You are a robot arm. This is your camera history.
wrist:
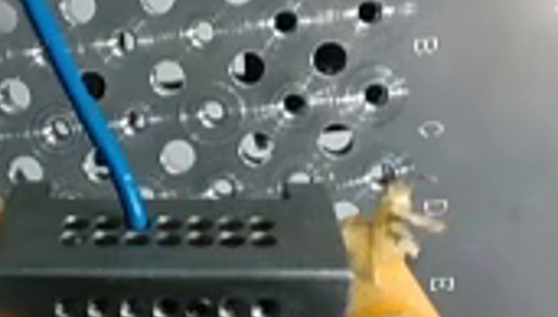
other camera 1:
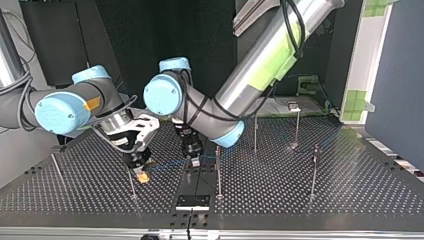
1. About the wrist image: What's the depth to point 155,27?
247 mm.
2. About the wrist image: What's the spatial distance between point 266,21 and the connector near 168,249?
141 mm.
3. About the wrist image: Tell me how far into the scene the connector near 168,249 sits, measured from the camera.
114 mm.
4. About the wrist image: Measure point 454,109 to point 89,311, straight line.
158 mm.
